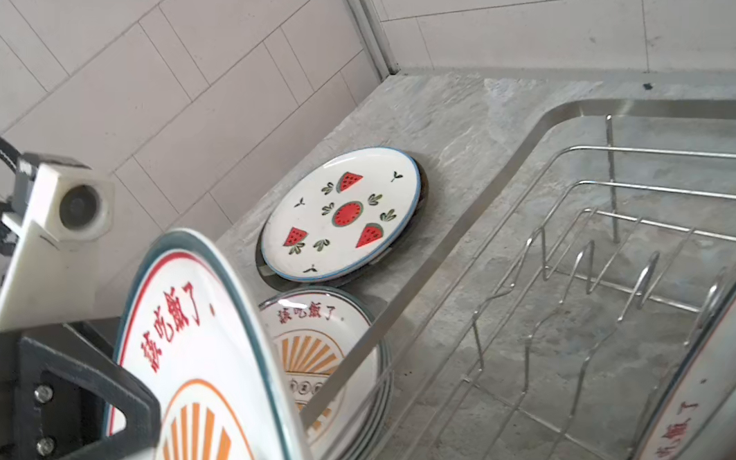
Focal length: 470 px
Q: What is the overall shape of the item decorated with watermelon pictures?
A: It is round.
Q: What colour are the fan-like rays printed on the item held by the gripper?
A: Orange
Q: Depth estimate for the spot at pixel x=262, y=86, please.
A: approx. 29.6 in
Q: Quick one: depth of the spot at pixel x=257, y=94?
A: approx. 29.5 in
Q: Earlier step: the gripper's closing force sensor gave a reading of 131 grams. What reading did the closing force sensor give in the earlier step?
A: The sensor gave a reading of 131 grams.
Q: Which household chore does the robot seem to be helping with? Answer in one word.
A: Dishes
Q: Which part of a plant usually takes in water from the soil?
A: The roots
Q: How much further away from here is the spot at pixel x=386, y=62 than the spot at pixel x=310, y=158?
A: approx. 4.7 in
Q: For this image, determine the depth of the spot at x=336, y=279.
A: approx. 19.6 in
